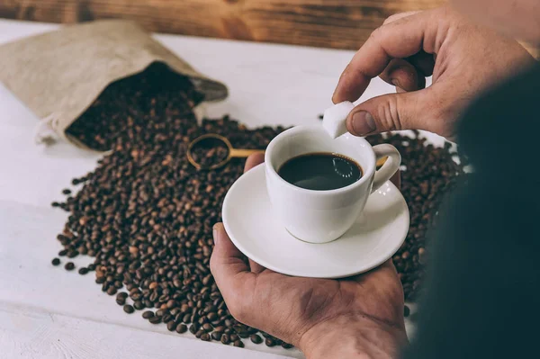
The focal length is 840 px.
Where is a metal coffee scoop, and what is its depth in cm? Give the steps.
Location: (230, 151)
Edges: (187, 149), (385, 160)
Size in pixels = sqrt((385 - 187)^2 + (160 - 149)^2) = 198 px
Actual size: about 17.4 cm
Depth = focal length * actual size / size in pixels = 840 * 17.4 / 198 = 73.8 cm
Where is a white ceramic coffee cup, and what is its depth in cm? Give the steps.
Location: (329, 202)
Edges: (272, 204), (398, 152)
Size in pixels = sqrt((398 - 272)^2 + (204 - 152)^2) = 136 px
Actual size: about 8.8 cm
Depth = focal length * actual size / size in pixels = 840 * 8.8 / 136 = 54.4 cm
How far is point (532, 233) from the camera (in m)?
0.42
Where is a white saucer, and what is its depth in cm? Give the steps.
Location: (309, 255)
Edges: (224, 223), (402, 241)
Size in pixels = sqrt((402 - 224)^2 + (241 - 223)^2) = 179 px
Actual size: about 11.9 cm
Depth = focal length * actual size / size in pixels = 840 * 11.9 / 179 = 55.8 cm
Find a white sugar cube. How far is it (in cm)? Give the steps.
Location: (337, 119)
Edges: (328, 134), (346, 101)
Size in pixels = sqrt((346 - 328)^2 + (134 - 101)^2) = 38 px
Actual size: about 2.4 cm
Depth = focal length * actual size / size in pixels = 840 * 2.4 / 38 = 53.1 cm
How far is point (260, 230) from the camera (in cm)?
56.6
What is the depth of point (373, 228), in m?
0.57
